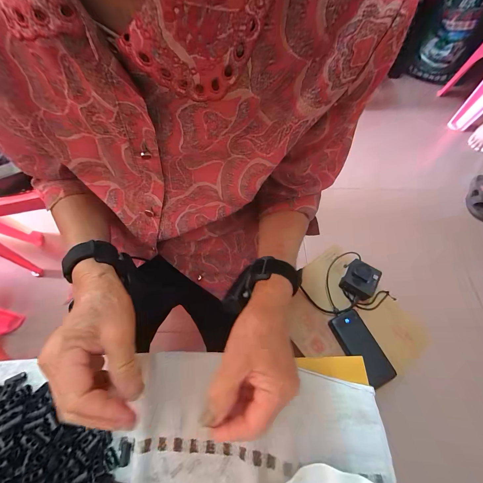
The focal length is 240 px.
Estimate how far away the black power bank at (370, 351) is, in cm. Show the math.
Endpoints: (338, 314), (385, 384)
Real span ≈ 19.1 cm
Span in the image = √((385 - 338)² + (384 - 314)²) = 84 px
Distance from the camera = focal length · real span / span in the image = 240 · 19.1 / 84 = 54.6 cm
